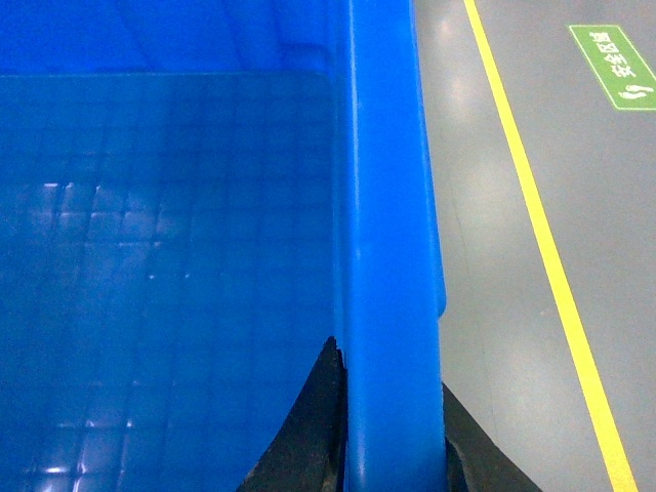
Operator: the point at (530, 354) vs the point at (18, 148), which is further away
Robot: The point at (530, 354)
Operator: Does the point at (551, 350) appear closer to the camera than the point at (149, 399) in this picture? (yes/no)
Robot: No
Operator: Estimate, in the real 3D scene, the distance from the point at (277, 365) to the point at (551, 350).
Robot: 115.2 centimeters
Operator: Checking: how far is the point at (509, 349) from my camera right now?
Robot: 118.0 centimeters
Operator: How far does the point at (277, 365) lie from the point of view of this shot?
Robot: 23.0 centimeters
